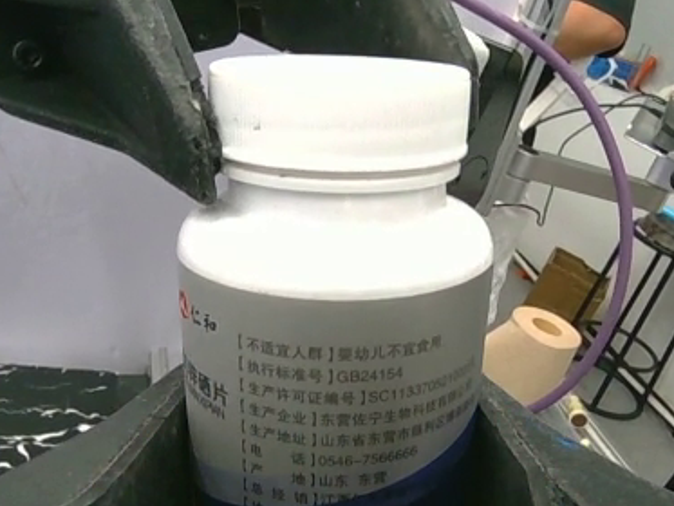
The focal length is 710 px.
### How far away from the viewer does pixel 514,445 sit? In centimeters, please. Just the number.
9.9

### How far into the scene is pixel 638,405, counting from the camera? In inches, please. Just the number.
102.2

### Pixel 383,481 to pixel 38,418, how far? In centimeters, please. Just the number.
64.8

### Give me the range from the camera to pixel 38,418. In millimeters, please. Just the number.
667

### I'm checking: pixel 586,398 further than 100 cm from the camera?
yes

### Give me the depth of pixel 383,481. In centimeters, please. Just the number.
10.3

